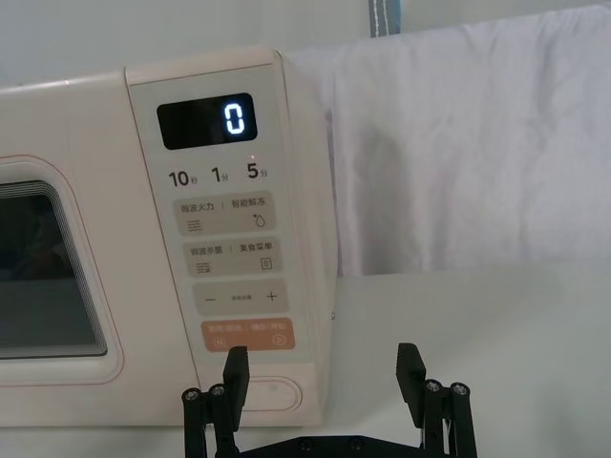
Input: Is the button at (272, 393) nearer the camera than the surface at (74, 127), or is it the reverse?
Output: The surface at (74, 127)
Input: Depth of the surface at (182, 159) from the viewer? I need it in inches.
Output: Approx. 8.0 inches
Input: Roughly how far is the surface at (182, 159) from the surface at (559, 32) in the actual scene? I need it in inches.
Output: Approx. 19.8 inches
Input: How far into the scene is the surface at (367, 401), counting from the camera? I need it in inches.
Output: Approx. 11.5 inches
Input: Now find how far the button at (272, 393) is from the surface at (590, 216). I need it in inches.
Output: Approx. 20.2 inches
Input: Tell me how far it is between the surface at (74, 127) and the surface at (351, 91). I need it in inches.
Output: Approx. 14.9 inches
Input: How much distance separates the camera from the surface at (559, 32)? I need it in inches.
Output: Approx. 18.1 inches
